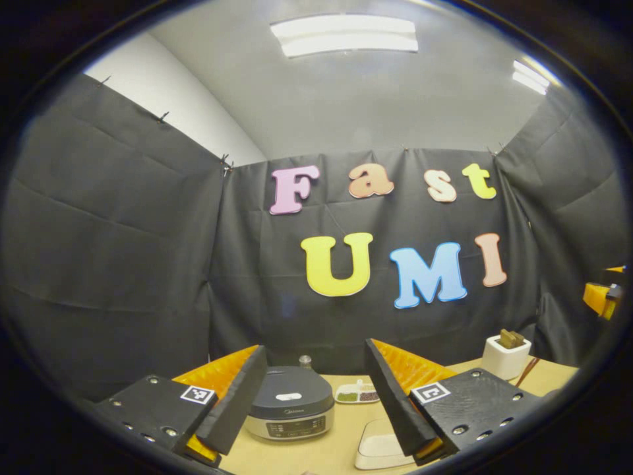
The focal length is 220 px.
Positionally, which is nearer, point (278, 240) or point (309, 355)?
point (309, 355)

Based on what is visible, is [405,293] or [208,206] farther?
[208,206]

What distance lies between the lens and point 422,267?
92.6 centimetres

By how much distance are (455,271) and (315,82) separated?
2.715 m

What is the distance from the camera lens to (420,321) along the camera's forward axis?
83.1 centimetres

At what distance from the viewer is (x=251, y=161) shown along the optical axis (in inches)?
120.02

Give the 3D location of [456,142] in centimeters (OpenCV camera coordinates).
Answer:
(217.6, -168.7, 241.4)

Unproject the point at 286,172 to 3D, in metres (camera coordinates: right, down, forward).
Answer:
(-0.198, -0.490, 1.328)

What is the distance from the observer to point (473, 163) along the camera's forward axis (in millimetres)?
1099

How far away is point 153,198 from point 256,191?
0.663 metres

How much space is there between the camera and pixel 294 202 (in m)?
1.212

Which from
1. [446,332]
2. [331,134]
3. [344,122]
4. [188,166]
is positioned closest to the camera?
[446,332]

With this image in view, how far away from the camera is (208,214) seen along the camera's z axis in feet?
3.888

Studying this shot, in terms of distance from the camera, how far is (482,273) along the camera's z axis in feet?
2.728

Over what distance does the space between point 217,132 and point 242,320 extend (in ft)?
8.409

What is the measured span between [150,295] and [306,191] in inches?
41.43

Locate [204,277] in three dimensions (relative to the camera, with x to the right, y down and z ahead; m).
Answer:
(-0.634, 0.254, 1.048)

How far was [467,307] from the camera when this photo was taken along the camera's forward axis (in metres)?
0.793

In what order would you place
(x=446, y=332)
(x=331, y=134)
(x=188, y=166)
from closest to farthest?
1. (x=446, y=332)
2. (x=188, y=166)
3. (x=331, y=134)

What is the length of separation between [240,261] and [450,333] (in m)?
1.177

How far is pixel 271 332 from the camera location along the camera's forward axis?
927mm

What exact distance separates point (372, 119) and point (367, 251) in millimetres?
2517

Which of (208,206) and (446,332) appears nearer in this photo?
(446,332)
